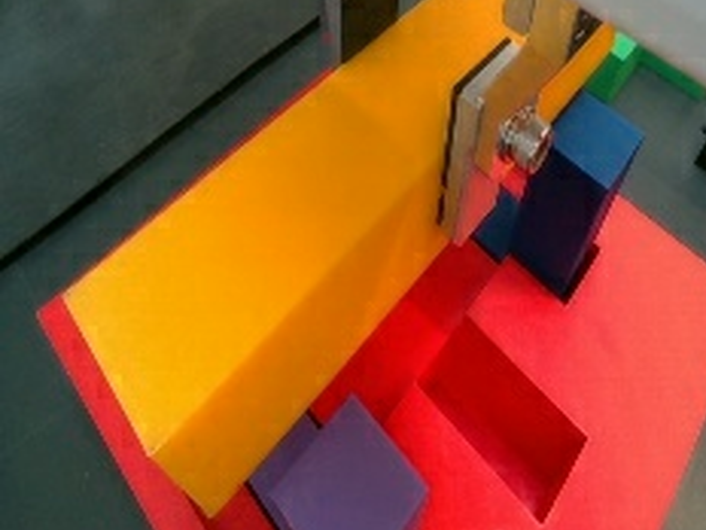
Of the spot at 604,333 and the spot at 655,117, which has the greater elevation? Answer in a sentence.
The one that's higher is the spot at 604,333.
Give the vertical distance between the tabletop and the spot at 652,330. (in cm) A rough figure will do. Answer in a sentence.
Relative to the tabletop, the height of the spot at 652,330 is 5 cm.
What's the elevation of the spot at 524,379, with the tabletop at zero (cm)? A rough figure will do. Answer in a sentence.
Measured up from the tabletop, the spot at 524,379 is at 5 cm.
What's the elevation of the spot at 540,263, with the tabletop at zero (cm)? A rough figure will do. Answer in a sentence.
Relative to the tabletop, the height of the spot at 540,263 is 6 cm.
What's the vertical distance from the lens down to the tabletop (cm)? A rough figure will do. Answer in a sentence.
The lens's height over the tabletop is 24 cm.
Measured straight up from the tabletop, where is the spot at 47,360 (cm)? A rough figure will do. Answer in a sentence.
Measured up from the tabletop, the spot at 47,360 is at 0 cm.
